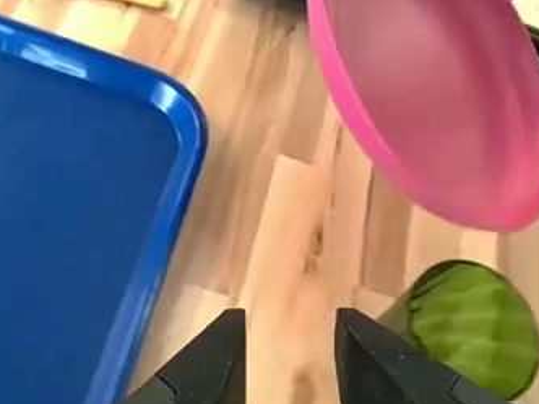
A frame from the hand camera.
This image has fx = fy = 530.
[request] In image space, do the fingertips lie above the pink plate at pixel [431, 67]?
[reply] no
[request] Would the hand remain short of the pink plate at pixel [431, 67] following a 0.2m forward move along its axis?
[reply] yes
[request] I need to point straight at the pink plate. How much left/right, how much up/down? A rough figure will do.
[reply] 0.13m to the right / 0.05m up
